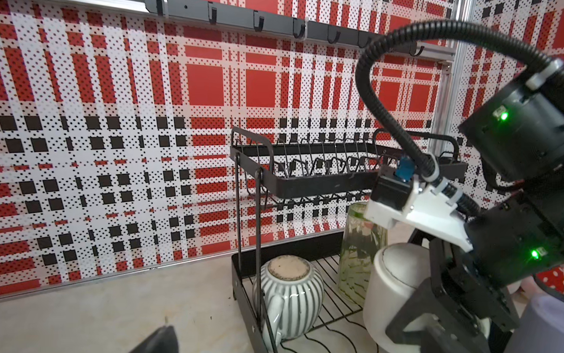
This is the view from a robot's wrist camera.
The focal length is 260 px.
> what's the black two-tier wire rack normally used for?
holding and drying dishes
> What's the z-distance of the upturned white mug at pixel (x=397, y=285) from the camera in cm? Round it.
About 23cm
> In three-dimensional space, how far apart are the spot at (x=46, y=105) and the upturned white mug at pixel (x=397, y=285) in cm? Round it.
About 58cm
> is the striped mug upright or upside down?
the striped mug is upside down.
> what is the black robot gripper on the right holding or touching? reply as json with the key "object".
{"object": "plain white cup"}
